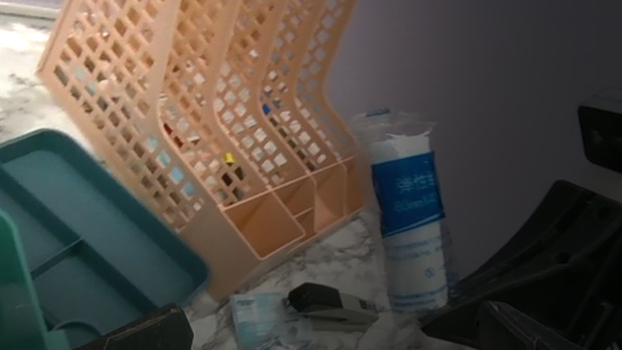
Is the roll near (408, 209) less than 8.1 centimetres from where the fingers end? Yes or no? no
